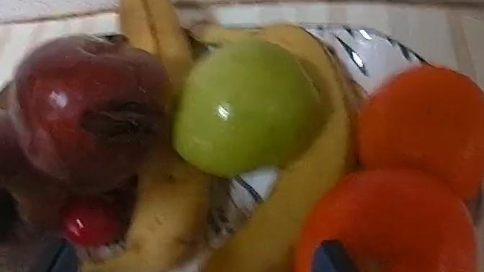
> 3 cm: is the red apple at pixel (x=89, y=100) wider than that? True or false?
true
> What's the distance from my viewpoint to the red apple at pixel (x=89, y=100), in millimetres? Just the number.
147
